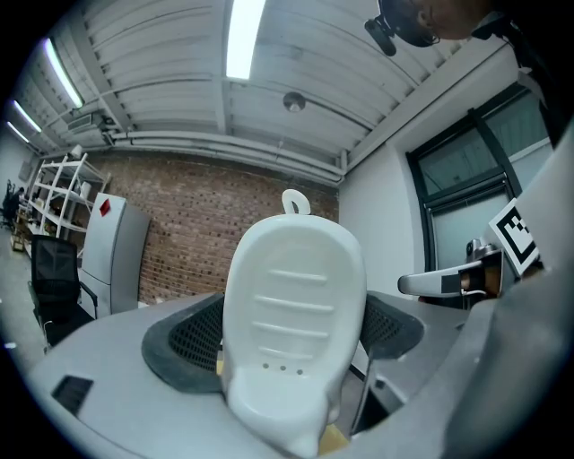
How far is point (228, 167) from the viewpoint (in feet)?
5.453

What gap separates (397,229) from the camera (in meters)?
1.056

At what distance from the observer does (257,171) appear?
1.781 metres

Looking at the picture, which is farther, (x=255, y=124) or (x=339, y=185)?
(x=339, y=185)

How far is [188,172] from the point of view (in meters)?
1.480

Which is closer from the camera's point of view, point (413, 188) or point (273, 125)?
point (413, 188)

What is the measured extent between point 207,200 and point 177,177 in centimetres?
57.9

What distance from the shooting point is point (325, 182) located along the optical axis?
2.000 metres

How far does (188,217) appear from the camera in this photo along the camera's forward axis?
139.9cm

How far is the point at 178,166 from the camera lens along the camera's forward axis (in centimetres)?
144.7

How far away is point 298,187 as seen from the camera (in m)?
1.926

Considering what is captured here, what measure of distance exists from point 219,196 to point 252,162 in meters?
0.661

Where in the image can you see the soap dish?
(291, 324)

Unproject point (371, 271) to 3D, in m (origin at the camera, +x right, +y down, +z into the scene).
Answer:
(0.876, 0.457, 1.272)

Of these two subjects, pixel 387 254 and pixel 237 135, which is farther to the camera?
pixel 237 135

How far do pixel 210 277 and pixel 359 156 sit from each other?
2361 millimetres

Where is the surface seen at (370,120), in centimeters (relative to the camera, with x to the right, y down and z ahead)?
(95.0, -125.4, 118.2)

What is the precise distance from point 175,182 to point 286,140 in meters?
1.594
